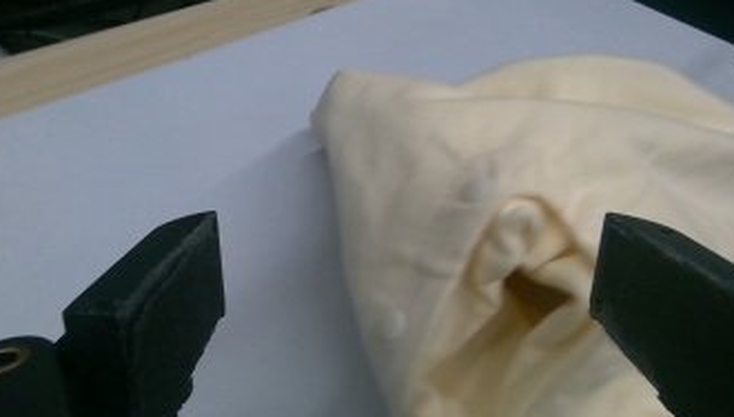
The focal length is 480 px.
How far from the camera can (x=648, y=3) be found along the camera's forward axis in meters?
0.504

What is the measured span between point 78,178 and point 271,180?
0.318 ft

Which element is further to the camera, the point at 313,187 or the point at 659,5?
the point at 659,5

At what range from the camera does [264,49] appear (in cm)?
34.1

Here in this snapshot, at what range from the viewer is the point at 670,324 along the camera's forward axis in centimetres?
7.7

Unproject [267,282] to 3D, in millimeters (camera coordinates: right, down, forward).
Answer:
(-45, 33, 216)

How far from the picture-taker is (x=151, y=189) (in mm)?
244

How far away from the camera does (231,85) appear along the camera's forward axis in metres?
0.310

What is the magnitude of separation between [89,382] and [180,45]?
35.9cm

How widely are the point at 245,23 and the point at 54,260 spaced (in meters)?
0.265

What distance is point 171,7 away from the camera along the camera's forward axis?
165.9 centimetres

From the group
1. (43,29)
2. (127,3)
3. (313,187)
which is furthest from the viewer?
(127,3)

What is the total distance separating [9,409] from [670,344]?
9.1 cm

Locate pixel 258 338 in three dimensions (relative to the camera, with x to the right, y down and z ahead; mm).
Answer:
(-45, 54, 198)

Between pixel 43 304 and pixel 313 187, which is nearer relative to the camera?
pixel 43 304

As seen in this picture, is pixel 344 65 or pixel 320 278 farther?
pixel 344 65

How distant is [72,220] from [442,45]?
0.918ft

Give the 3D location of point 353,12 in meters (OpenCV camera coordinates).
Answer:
(-0.011, -0.160, 0.391)

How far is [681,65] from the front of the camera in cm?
39.1

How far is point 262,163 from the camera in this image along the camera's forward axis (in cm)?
26.6

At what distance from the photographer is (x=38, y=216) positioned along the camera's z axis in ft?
0.740

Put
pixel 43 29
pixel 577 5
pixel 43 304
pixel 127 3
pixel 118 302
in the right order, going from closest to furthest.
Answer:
pixel 118 302, pixel 43 304, pixel 577 5, pixel 43 29, pixel 127 3

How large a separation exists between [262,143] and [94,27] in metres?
1.593
